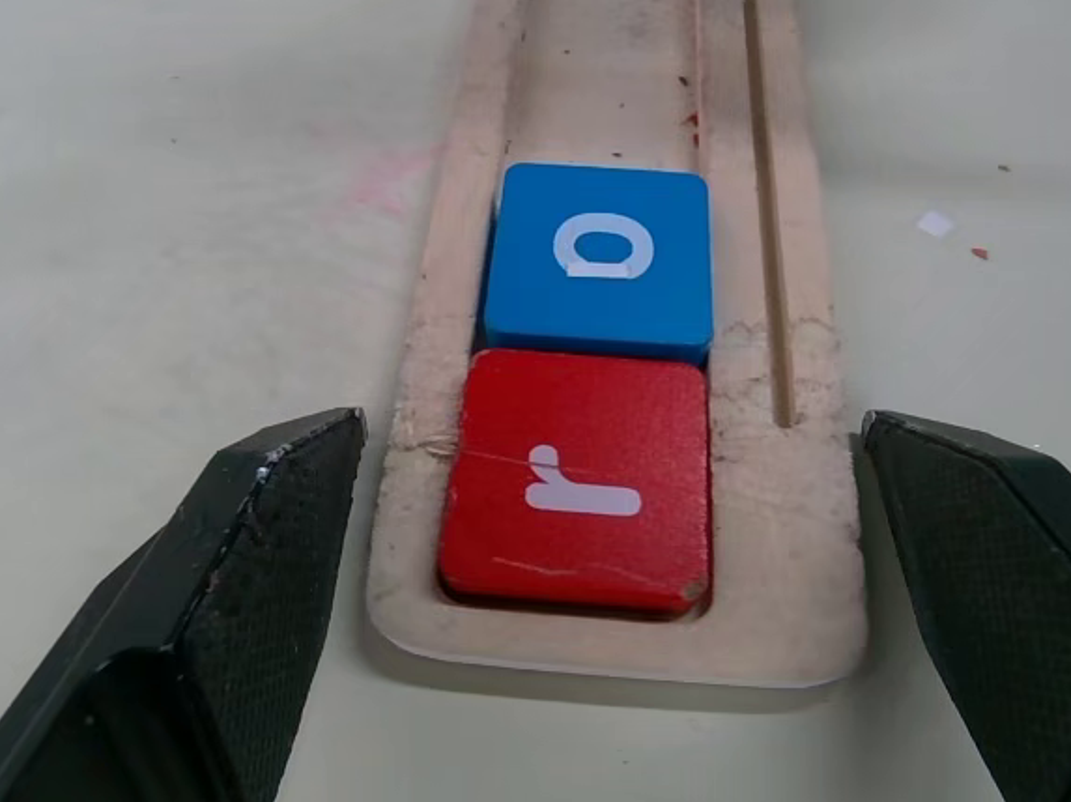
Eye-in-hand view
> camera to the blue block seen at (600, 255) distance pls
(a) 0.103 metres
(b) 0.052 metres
a
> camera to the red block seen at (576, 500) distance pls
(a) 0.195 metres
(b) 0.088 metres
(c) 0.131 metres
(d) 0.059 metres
b
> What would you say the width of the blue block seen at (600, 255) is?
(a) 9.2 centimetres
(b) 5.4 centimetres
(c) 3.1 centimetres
c
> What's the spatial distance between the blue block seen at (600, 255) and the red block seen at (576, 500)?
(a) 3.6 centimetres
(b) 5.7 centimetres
a
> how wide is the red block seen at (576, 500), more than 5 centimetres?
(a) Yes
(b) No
b
